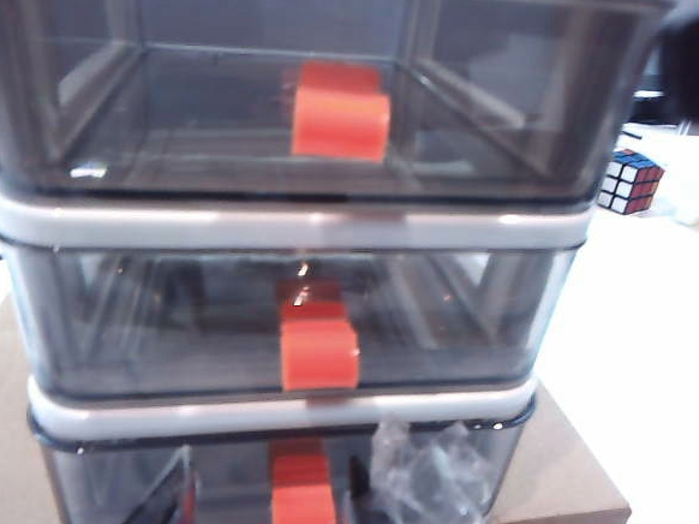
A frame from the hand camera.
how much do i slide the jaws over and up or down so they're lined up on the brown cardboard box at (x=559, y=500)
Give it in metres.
right 0.087 m; down 0.080 m

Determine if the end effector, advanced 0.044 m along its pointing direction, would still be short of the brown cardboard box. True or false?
true

